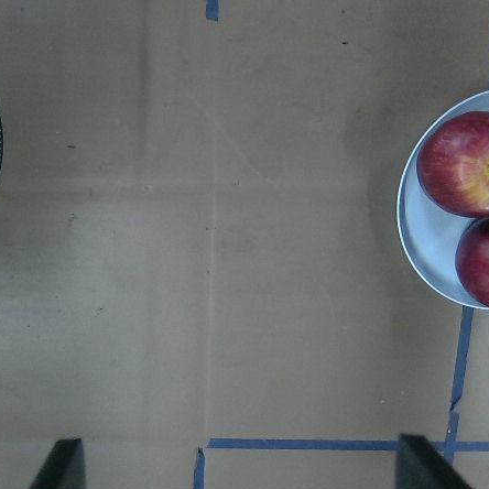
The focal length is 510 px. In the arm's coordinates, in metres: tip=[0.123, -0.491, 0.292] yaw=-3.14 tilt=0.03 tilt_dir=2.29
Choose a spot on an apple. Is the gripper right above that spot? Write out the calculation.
Apple: pixel (477, 162)
Spot straight below the gripper: (209, 290)
Error right in the image ≈ 0.190 m
Error up in the image ≈ 0.102 m
Image right, in the arm's axes = (cos(yaw), sin(yaw)) = (cos(-3.14), sin(-3.14)) = (-1.000, -0.002)
Image up, in the arm's axes = (-sin(yaw), cos(yaw)) = (0.002, -1.000)
Move = error right × image right + error up × image up = 0.190 × (-1.000, -0.002) + 0.102 × (0.002, -1.000) = (-0.190, -0.102) m
Goal = tip + move = (0.123, -0.491) + (-0.190, -0.102) = (-0.067, -0.593) m
Length of the move = √((-0.190)² + (-0.102)²) = 0.216 m
Lined up (within 0.02 m)? 0.216 ≥ 0.02, so no
